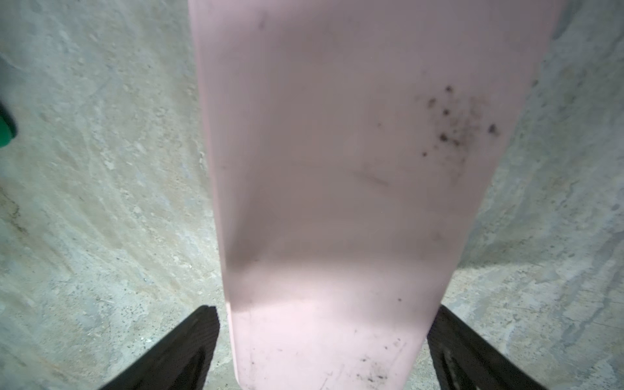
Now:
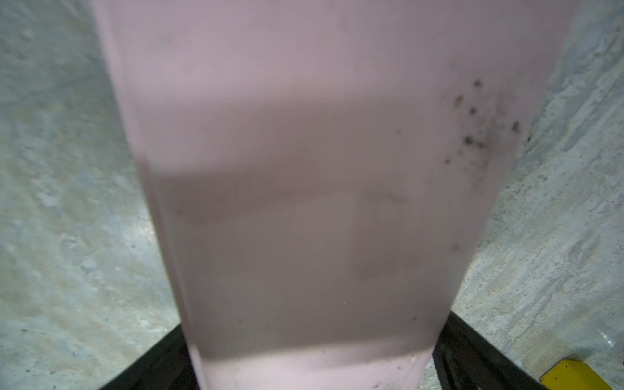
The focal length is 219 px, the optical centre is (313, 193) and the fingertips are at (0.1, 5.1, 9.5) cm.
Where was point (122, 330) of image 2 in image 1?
[165, 263]
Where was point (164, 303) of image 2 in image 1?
[184, 244]
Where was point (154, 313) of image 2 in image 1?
[180, 251]
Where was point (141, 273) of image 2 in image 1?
[165, 217]
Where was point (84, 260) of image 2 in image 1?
[134, 207]
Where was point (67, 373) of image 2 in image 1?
[144, 294]
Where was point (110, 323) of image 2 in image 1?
[157, 257]
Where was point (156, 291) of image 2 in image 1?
[176, 232]
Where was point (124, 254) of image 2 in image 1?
[153, 202]
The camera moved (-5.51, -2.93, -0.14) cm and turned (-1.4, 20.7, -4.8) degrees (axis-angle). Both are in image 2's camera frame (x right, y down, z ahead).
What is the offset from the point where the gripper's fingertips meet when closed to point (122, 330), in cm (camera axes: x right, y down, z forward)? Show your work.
Same point in image 1: (165, 263)
Lens distortion: small
Without the rotation = (165, 263) rotated by (1.4, -20.7, 4.8) degrees = (-3, 264)
Parallax in x = -3 − 122 = -125 px
Pixels from centre = -3 − 313 = -316 px
Depth = (focal length × move right − pixels from centre × move ahead) / parallax = (219 × (-5.51) − (-316) × (-0.14)) / (-125) = (-1206.69 − 44.24) / (-125) = -1250.93 / (-125) = 10.0 cm
Right of the camera ≈ -8.8 cm
Down from the camera ≈ 5.8 cm
Offset = (right, down, depth) − fingertips = (-8.8, 5.8, 10.0) − (0.1, 5.1, 9.5) = (-8.9, 0.7, 0.5) cm
If I closed now, would that point be between the fingertips? no
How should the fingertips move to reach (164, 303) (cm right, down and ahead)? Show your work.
Same point in image 1: (184, 244)
Lens distortion: small
Without the rotation = (184, 244) rotated by (1.4, -20.7, 4.8) degrees = (36, 237)
Parallax in x = 36 − 164 = -128 px
Pixels from centre = 36 − 313 = -277 px
Depth = (focal length × move right − pixels from centre × move ahead) / parallax = (219 × (-5.51) − (-277) × (-0.14)) / (-128) = (-1206.69 − 38.78) / (-128) = -1245.47 / (-128) = 9.7 cm
Right of the camera ≈ -6.7 cm
Down from the camera ≈ 4.6 cm
Offset = (right, down, depth) − fingertips = (-6.7, 4.6, 9.7) − (0.1, 5.1, 9.5) = (-6.8, -0.5, 0.2) cm
If I closed now, would that point be between the fingertips? no
